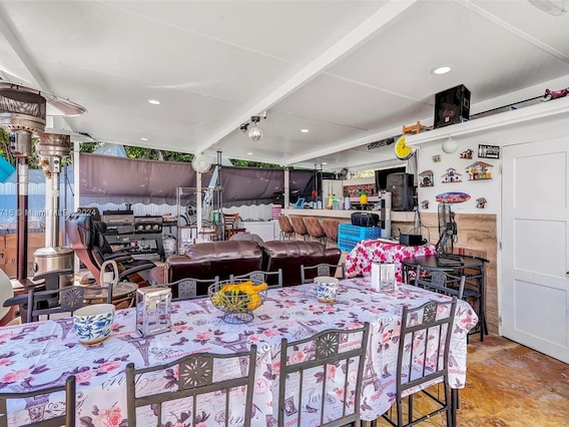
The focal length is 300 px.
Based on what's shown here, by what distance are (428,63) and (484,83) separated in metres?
0.83

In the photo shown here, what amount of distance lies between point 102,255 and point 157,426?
348cm

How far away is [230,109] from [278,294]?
9.53 ft

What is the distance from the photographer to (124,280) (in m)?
3.49

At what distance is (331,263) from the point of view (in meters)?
3.31

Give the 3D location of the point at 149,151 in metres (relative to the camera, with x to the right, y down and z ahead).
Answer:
(-3.56, -1.63, 7.88)

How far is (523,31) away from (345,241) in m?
3.46

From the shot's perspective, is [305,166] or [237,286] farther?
[305,166]

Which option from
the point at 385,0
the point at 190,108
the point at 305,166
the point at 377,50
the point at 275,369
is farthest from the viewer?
the point at 305,166

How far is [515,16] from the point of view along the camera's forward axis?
1.90m

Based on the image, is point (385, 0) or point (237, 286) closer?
point (237, 286)

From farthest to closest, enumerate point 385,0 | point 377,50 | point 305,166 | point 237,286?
point 305,166, point 377,50, point 385,0, point 237,286

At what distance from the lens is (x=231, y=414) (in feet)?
3.49

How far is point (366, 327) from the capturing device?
45.3 inches

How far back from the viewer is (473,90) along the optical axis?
3114 millimetres

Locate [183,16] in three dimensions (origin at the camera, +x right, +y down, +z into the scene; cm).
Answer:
(-68, -133, 201)

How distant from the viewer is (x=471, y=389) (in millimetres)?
2166

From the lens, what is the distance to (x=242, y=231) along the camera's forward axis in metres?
7.34

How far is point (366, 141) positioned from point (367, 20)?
339cm

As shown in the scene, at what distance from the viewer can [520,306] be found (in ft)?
9.43

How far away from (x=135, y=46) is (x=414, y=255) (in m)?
3.40

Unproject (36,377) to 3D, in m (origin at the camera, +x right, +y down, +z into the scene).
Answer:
(-0.78, 0.52, 0.95)
